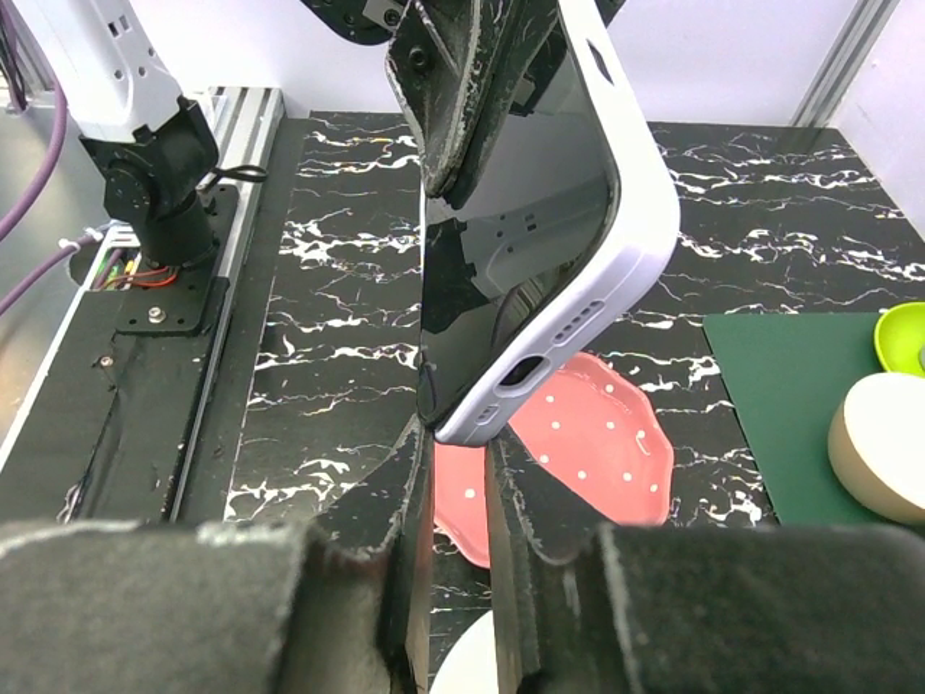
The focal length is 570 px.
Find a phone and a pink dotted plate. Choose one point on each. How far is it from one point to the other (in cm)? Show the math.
Phone: pixel (564, 232), depth ≈ 9.6 cm
Pink dotted plate: pixel (588, 427), depth ≈ 44.5 cm
Offset across the image ≈ 11.1 cm
Depth offset = 44.5 - 9.6 = 34.9 cm
Distance = sqrt(offset across the image^2 + depth offset^2) = sqrt(11.1^2 + 34.9^2) = 36.6 cm
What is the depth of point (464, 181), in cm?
15.5
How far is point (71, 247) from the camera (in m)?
0.53
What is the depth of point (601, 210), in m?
0.09
